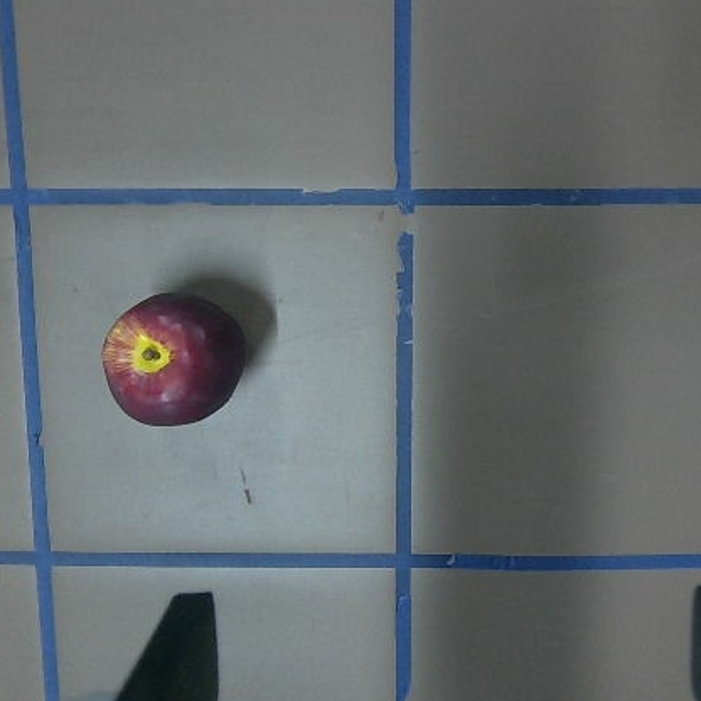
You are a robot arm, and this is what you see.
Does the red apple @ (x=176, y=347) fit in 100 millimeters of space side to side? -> yes
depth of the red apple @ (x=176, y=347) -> 424 millimeters
